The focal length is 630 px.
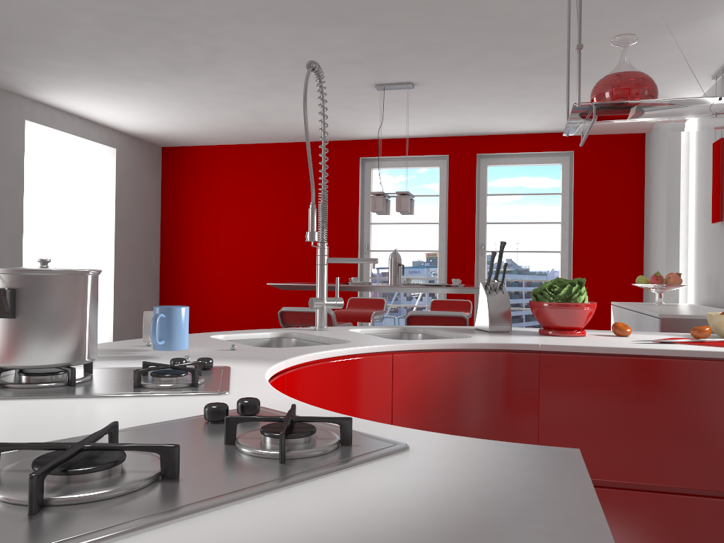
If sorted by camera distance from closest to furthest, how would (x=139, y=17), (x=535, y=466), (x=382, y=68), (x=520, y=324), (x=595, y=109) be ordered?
1. (x=535, y=466)
2. (x=595, y=109)
3. (x=139, y=17)
4. (x=382, y=68)
5. (x=520, y=324)

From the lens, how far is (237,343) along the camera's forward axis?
1.77 metres

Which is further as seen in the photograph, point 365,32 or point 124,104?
point 124,104

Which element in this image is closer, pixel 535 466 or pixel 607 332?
pixel 535 466

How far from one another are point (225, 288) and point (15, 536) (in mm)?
7131

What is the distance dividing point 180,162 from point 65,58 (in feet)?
10.2

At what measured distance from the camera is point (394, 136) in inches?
272

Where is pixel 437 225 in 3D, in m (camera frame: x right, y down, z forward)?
(0.84, -0.52, 6.99)

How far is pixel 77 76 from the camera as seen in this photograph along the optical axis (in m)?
4.91

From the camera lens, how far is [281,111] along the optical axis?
5892 mm

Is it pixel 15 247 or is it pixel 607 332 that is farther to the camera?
pixel 15 247

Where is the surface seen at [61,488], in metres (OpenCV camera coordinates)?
(-0.26, 0.19, 0.54)

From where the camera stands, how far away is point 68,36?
4080 mm

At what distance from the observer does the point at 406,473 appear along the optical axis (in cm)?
64

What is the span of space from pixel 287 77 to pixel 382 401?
12.0ft

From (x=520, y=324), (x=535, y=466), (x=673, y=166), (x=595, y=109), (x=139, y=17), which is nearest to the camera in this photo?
(x=535, y=466)

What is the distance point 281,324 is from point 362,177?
3.34 meters

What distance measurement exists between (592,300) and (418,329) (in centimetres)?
463

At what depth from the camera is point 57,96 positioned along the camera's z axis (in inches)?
217

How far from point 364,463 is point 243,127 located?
6.28 m

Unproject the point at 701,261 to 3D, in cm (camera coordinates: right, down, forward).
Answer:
(278, -8, 512)

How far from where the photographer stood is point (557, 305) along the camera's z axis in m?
2.10

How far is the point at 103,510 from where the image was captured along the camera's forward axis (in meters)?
0.51
